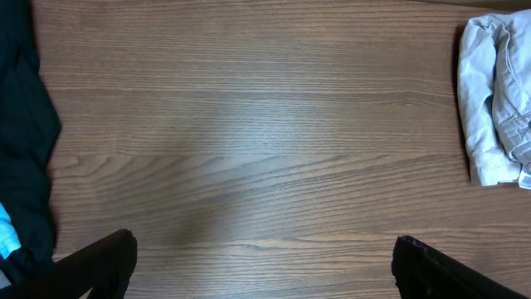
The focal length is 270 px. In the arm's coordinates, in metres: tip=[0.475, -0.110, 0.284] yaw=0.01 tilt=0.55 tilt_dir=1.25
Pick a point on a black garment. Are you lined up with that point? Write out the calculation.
Black garment: pixel (30, 125)
Spot straight below the gripper: (224, 186)
Gap right in the picture ≈ -0.236 m
Gap up in the picture ≈ 0.074 m
Picture right, in the arm's axes = (cos(yaw), sin(yaw)) = (cos(0.01), sin(0.01)) = (1.000, 0.010)
Picture up, in the arm's axes = (-sin(yaw), cos(yaw)) = (-0.010, 1.000)
Move = gap right × picture right + gap up × picture up = -0.236 × (1.000, 0.010) + 0.074 × (-0.010, 1.000) = (-0.237, 0.072) m
Goal = tip + move = (0.475, -0.110) + (-0.237, 0.072) = (0.238, -0.038) m
Distance to move = √((-0.237)² + 0.072²) = 0.248 m
Lined up (within 0.02 m)? 0.248 ≥ 0.02, so no
